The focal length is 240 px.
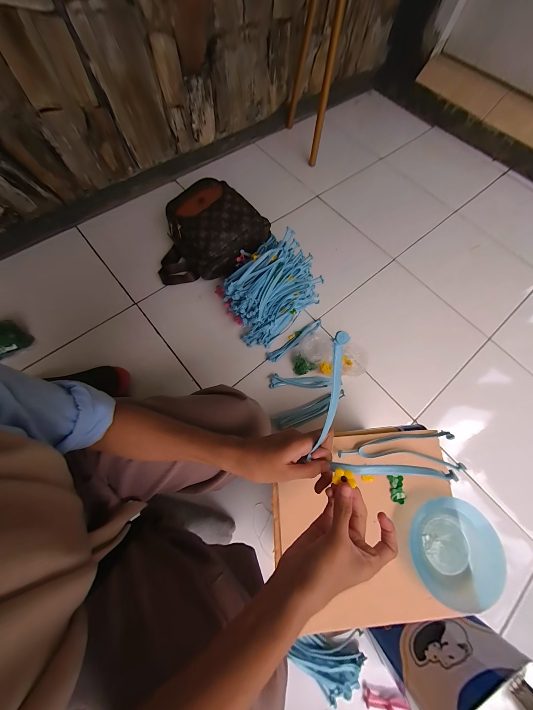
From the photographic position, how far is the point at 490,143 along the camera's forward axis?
3.294 feet

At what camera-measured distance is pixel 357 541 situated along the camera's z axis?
24.6 centimetres

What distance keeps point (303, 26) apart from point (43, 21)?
0.77m

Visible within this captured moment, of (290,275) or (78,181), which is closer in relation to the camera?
(290,275)

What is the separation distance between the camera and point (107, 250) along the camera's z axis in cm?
84.1

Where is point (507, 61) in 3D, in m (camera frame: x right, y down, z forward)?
(0.920, -1.123, 0.907)

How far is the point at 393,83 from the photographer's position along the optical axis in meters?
1.07

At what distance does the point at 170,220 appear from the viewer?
703 mm

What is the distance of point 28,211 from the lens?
692mm

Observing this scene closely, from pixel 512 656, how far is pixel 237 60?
4.807 feet

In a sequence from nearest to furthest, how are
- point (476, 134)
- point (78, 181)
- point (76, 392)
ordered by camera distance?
point (76, 392) < point (78, 181) < point (476, 134)

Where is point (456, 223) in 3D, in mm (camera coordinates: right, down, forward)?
(709, -491, 885)

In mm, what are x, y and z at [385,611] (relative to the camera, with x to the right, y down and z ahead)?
(161, 346, 320)

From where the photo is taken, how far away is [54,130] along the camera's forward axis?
2.026 feet

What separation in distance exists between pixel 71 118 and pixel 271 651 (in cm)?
109.2

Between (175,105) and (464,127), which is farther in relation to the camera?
(464,127)

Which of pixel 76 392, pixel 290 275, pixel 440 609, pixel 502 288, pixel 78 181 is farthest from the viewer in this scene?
pixel 502 288

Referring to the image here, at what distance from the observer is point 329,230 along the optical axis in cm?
86.1

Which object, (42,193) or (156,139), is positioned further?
(156,139)

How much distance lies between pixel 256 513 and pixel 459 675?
378 mm

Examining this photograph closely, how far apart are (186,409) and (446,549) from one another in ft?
1.42

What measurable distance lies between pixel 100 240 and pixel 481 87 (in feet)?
5.23

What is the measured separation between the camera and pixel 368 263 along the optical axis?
82.9cm
